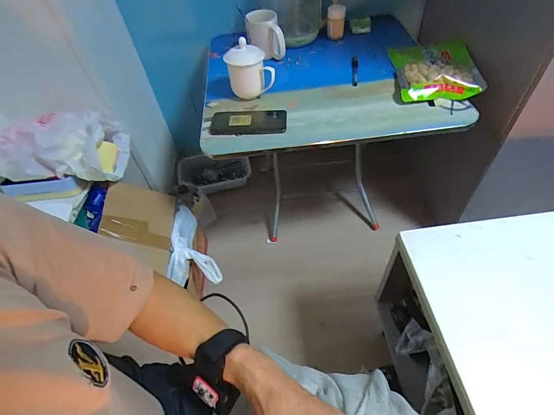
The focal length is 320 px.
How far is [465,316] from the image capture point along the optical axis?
570 mm

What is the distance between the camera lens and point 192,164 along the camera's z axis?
123.4cm

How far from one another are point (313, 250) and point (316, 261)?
0.139 feet

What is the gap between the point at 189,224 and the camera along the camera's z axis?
919 millimetres

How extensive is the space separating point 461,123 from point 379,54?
1.095ft

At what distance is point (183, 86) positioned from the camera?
1124 millimetres

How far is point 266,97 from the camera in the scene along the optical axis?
747 millimetres

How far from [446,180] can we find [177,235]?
0.86m

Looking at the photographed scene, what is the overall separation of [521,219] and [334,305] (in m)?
0.53

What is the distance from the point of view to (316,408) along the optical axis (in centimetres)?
31.4

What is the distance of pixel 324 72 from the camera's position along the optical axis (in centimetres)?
87.6

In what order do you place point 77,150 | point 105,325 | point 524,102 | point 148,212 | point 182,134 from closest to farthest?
point 105,325 < point 524,102 < point 77,150 < point 148,212 < point 182,134

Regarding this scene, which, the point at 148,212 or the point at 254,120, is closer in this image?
the point at 254,120

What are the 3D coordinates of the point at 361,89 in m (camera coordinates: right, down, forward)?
(0.197, -0.276, 0.749)

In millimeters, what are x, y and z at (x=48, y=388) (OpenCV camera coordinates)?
(-147, 117, 208)

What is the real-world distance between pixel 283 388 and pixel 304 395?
0.02m

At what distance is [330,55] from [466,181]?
58.4 cm

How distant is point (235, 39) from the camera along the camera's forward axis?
0.89 meters

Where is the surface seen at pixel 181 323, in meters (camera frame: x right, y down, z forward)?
(-0.109, 0.133, 0.369)

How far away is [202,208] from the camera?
3.595ft

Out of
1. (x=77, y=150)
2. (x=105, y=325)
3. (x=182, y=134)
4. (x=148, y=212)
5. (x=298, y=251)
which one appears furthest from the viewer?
(x=182, y=134)

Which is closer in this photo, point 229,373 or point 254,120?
point 229,373

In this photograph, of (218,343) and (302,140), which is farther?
(302,140)
